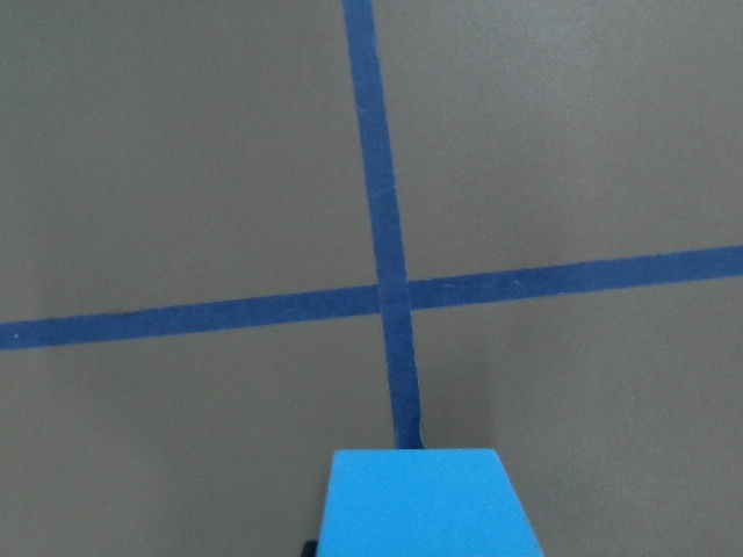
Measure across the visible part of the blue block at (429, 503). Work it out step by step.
Physical span ≈ 4.4 cm
Opposite edges: (326, 503), (519, 503)
Span in pixels = 519 − 326 = 193 px
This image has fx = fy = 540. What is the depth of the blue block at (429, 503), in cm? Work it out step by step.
Distance from the camera = focal length × physical span / span in pixels = 540 × 4.4 / 193 = 12.3 cm
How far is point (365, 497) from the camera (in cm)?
12.3
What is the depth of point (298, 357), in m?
0.186
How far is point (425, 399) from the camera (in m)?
0.183
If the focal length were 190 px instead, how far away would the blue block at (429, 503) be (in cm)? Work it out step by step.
Distance from the camera = focal length × physical span / span in pixels = 190 × 4.4 / 193 = 4.3 cm
